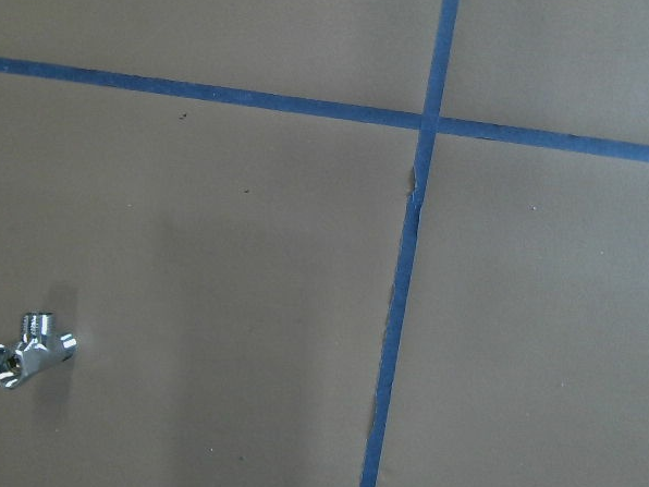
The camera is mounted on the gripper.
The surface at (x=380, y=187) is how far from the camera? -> Around 32.6 cm.
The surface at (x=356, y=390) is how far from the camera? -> Around 33.2 cm.
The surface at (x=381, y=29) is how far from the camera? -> Around 32.3 cm.
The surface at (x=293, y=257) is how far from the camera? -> Around 33.2 cm.
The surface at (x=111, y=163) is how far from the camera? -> Around 33.9 cm.
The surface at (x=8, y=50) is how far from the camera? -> Around 34.1 cm.
